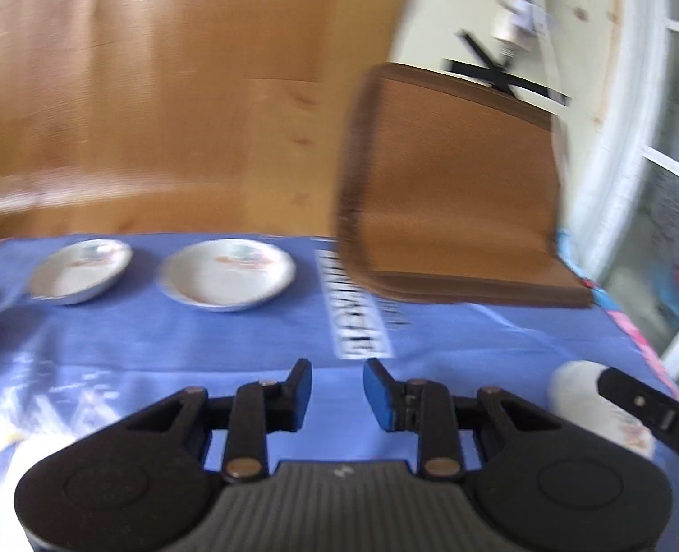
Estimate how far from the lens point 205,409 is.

about 84 mm

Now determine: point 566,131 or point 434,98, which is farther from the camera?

point 566,131

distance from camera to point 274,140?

about 399 mm

